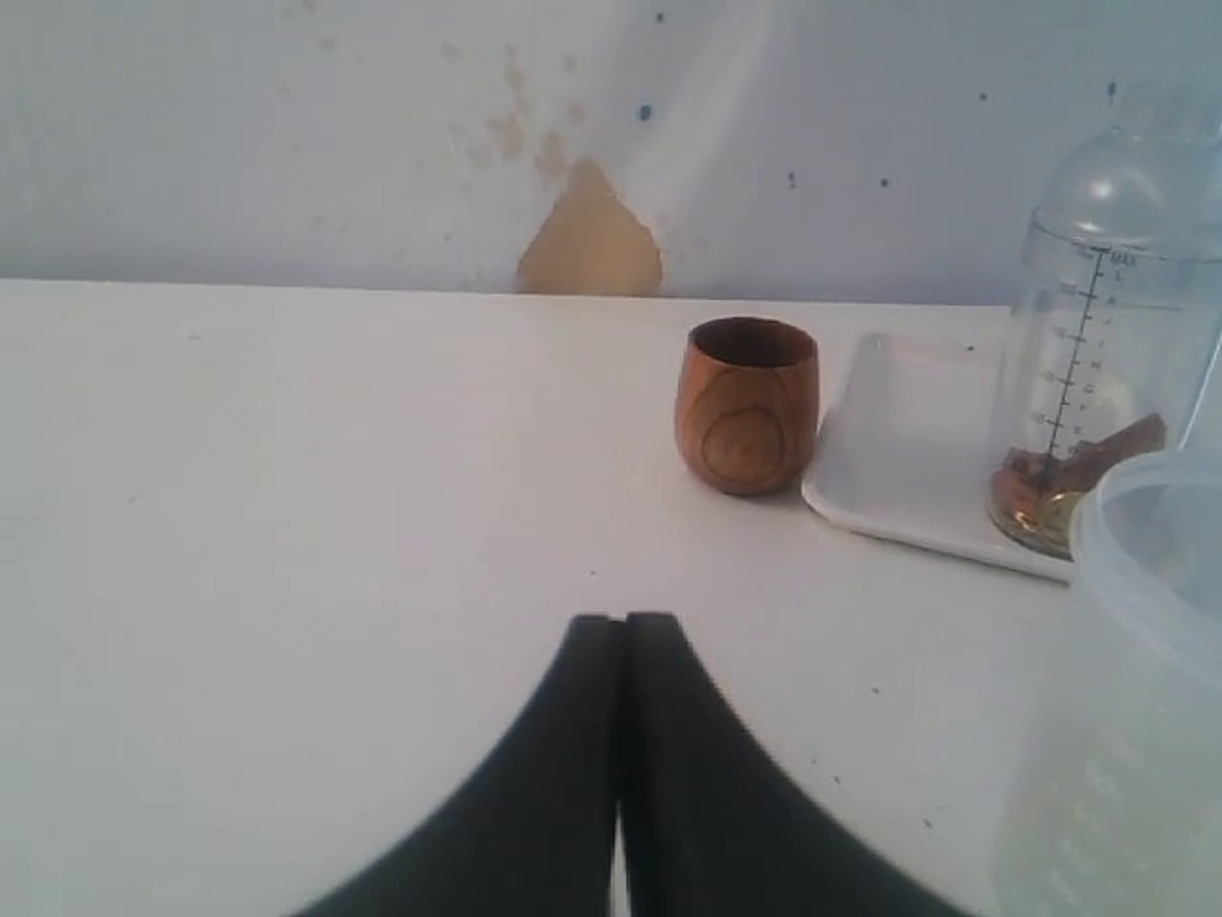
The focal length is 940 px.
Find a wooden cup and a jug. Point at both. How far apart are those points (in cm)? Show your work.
Wooden cup: at (745, 402), depth ≈ 39.4 cm
Jug: at (1127, 709), depth ≈ 20.8 cm
Offset across the image ≈ 9.0 cm
Depth offset = 39.4 − 20.8 = 18.6 cm
Distance = √(offset across the image² + depth offset²) = √(9.0² + 18.6²) = 20.7 cm
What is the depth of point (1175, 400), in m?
0.347
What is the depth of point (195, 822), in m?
0.262
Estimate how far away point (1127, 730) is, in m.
0.210
